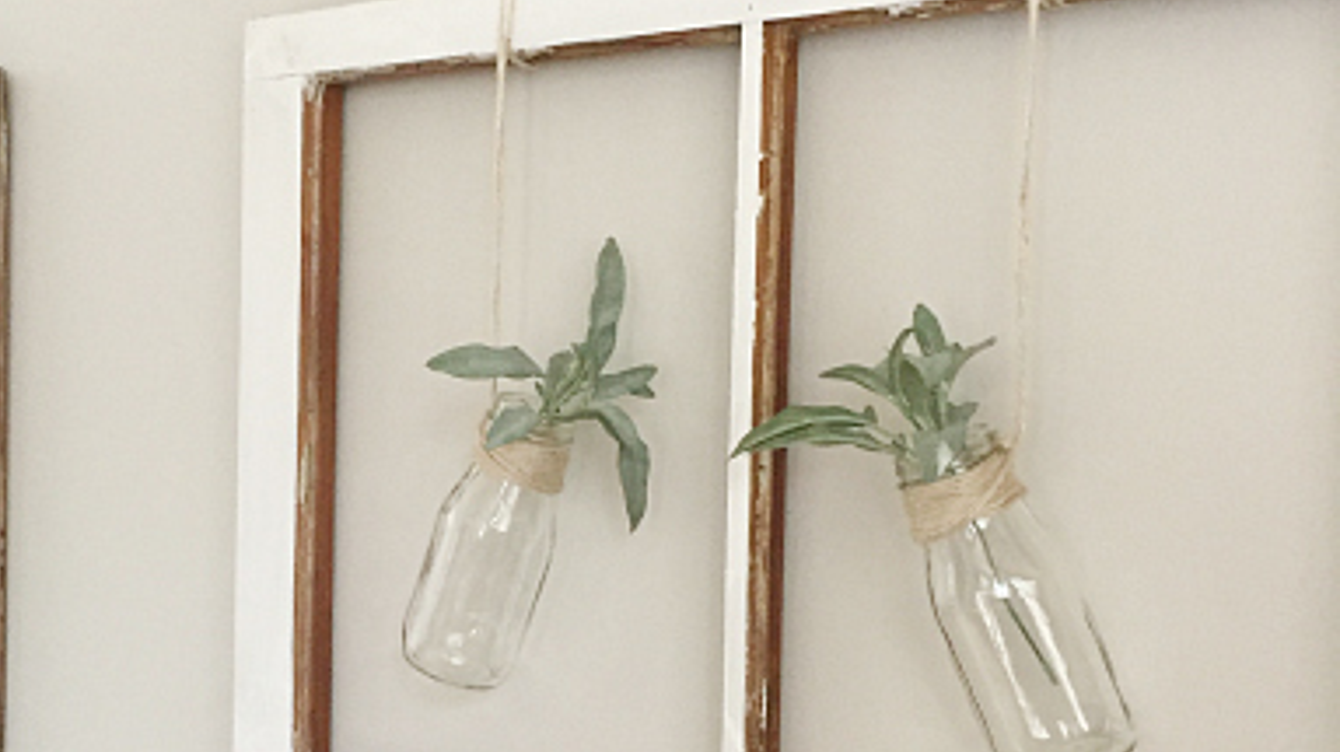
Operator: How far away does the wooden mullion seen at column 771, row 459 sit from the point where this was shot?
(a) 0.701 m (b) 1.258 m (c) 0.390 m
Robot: (b)
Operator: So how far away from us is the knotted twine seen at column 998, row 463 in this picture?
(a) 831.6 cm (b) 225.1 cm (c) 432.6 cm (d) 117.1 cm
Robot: (d)
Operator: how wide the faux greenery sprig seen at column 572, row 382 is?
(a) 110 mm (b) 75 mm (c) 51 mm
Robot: (a)
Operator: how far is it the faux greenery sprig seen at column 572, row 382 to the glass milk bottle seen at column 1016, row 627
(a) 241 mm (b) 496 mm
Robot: (a)
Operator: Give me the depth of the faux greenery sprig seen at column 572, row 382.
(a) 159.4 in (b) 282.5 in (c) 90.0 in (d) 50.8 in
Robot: (d)
